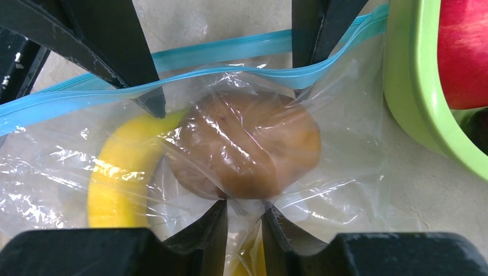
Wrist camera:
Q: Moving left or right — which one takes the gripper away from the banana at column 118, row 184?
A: Right
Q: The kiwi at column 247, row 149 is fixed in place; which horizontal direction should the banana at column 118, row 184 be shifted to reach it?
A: Right
